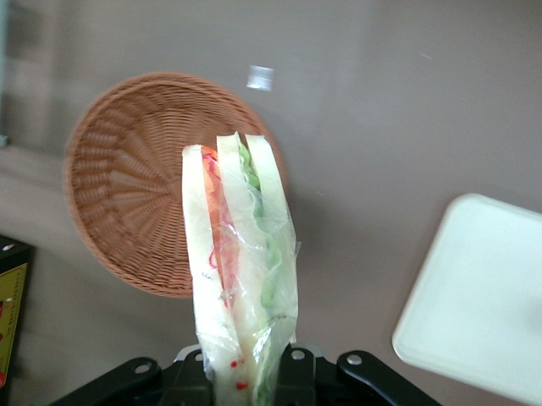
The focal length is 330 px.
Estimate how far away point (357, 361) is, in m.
0.108
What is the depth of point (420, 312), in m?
0.479
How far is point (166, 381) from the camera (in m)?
0.107
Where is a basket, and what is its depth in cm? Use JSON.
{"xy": [123, 169], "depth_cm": 46.4}
